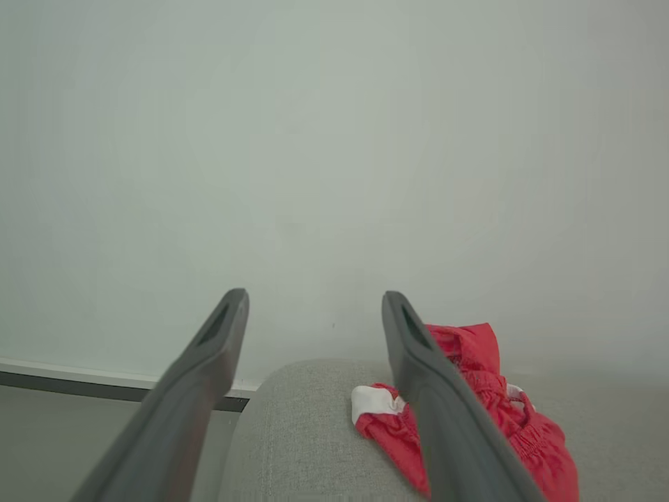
Distance of the seat located at (299, 433) from the lens?
Answer: about 31.8 centimeters
How far is the point at (1, 108) to the seat located at (299, 433)?
Answer: about 64.3 centimeters
For the log: distance between the point at (397, 263) and the point at (122, 386)?
Answer: about 61.7 centimeters
Between the point at (474, 173) and the point at (147, 100), which is further from where the shot was taken?
Answer: the point at (474, 173)
